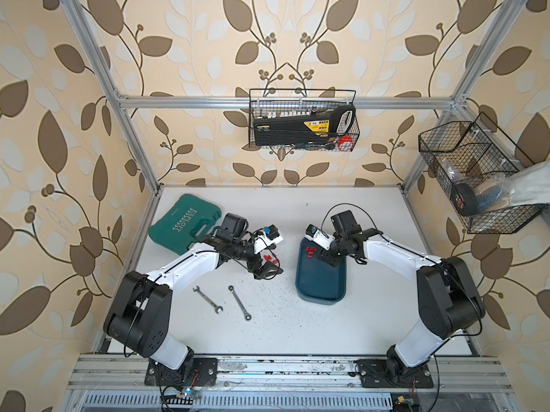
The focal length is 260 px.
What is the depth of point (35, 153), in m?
0.641
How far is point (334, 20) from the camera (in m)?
0.762
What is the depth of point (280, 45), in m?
0.811
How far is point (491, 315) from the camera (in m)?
0.810
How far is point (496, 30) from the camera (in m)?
0.754
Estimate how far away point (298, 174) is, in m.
1.217
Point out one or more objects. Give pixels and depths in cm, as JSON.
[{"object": "black yellow tool case", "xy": [319, 127], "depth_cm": 84.9}, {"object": "aluminium base rail", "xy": [235, 376], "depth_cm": 75.5}, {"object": "black tape roll", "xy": [464, 199], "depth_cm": 67.9}, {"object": "red round tape measure", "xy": [345, 142], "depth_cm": 87.7}]
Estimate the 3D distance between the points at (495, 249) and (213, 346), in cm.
91.0
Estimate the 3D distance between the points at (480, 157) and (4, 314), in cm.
127.8
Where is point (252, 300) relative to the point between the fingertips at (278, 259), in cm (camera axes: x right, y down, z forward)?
-8.3, 14.9, 6.3
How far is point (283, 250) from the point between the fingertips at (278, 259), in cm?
19.4
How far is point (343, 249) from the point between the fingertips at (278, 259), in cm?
20.0
